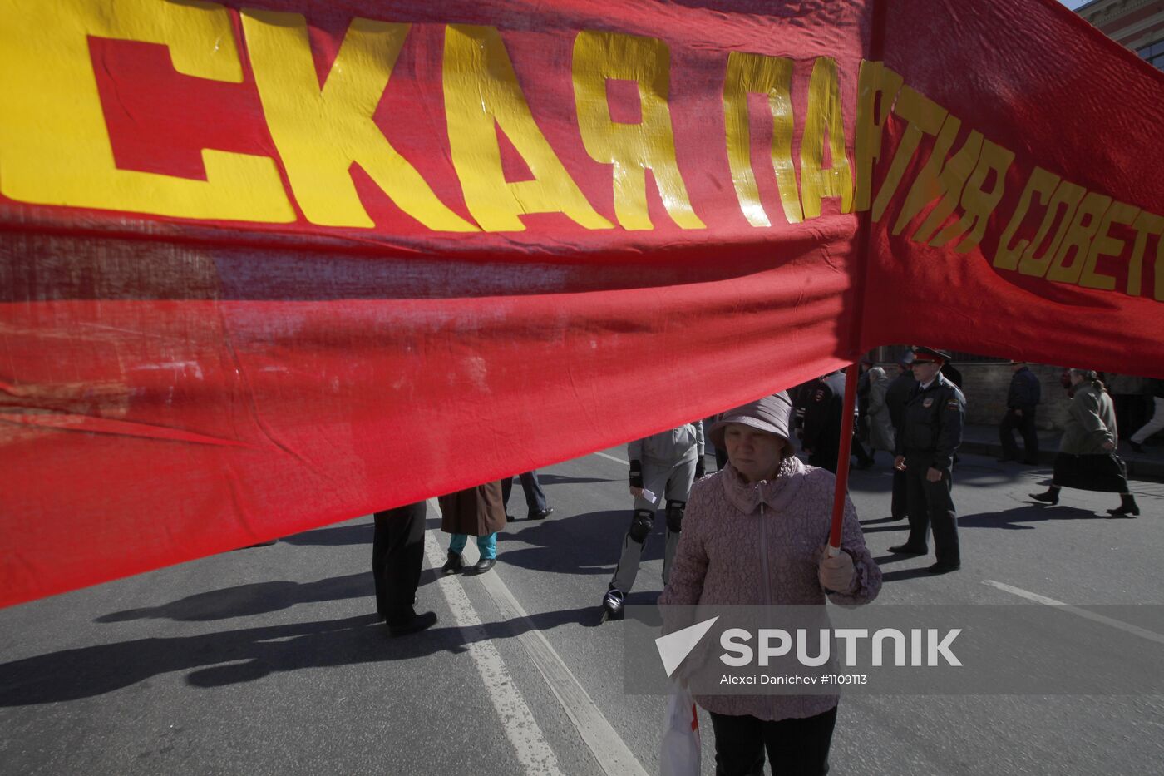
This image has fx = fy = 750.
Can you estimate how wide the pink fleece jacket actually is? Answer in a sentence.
I'd say 0.59 m.
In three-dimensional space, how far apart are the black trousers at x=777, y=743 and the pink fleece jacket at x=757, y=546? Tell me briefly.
Roughly 0.57 m in a straight line.
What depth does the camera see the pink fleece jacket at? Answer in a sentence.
It's 2.17 m away.
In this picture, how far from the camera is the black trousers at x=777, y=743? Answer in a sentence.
I'd estimate 2.18 m.
